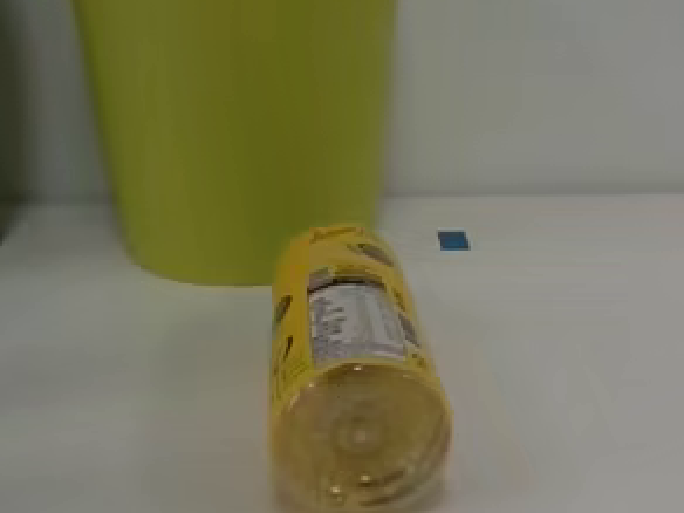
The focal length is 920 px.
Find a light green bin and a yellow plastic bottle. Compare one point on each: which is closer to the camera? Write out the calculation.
Light green bin: at (235, 40), depth ≈ 46.1 cm
Yellow plastic bottle: at (357, 399), depth ≈ 30.9 cm
Comparison: 30.9 < 46.1
Closer: yellow plastic bottle
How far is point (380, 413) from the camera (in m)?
0.31
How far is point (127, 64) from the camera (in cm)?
47.7
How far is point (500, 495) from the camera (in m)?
0.35
